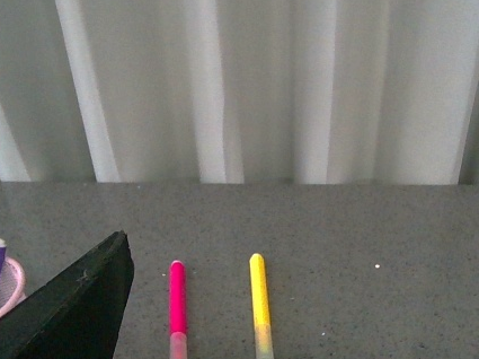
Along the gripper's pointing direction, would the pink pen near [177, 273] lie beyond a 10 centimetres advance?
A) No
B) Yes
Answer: B
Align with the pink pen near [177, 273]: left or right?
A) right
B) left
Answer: B
